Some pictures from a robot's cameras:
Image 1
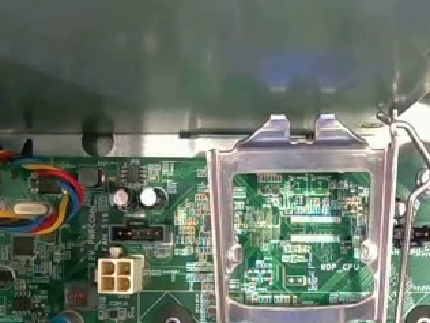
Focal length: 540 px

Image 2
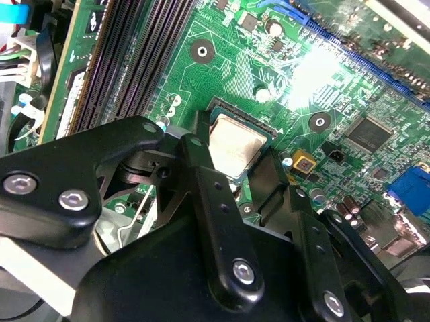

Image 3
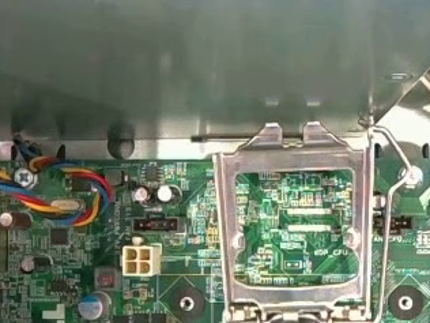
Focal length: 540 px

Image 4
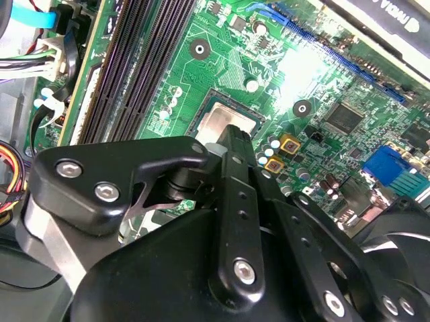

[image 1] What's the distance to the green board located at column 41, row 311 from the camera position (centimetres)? 16.0 centimeters
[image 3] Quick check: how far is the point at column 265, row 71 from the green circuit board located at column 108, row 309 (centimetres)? 10.9 centimeters
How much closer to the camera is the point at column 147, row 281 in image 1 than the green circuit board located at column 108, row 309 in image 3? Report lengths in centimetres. 2.7 centimeters
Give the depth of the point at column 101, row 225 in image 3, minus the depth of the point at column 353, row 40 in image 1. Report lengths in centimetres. 10.1 centimeters
